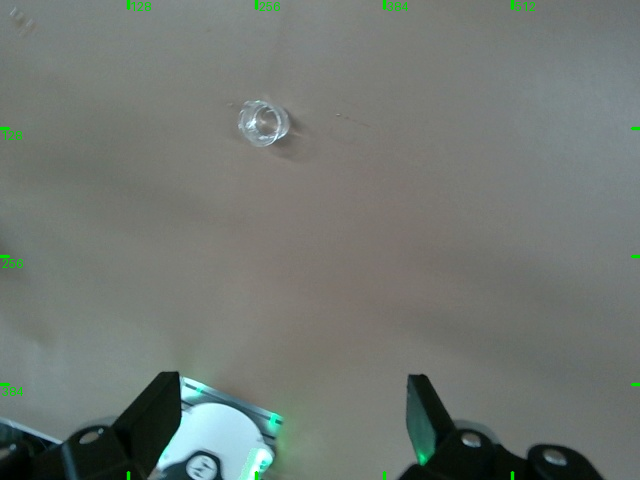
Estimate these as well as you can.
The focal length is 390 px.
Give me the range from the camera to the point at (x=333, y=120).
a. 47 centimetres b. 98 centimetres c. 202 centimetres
a. 47 centimetres
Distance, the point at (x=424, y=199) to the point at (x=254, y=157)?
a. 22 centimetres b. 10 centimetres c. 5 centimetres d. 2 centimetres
a. 22 centimetres
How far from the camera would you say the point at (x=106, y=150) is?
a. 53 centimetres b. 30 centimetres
a. 53 centimetres
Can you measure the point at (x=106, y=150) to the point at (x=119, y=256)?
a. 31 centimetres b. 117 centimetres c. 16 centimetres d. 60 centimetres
c. 16 centimetres
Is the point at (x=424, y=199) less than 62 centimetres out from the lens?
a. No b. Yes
b. Yes
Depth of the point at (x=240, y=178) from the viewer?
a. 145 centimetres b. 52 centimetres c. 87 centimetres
b. 52 centimetres
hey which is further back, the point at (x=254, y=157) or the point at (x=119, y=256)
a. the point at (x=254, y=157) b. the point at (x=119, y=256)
b. the point at (x=119, y=256)
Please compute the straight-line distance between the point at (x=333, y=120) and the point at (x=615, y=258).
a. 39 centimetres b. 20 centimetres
a. 39 centimetres
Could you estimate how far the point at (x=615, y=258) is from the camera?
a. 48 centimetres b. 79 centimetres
a. 48 centimetres
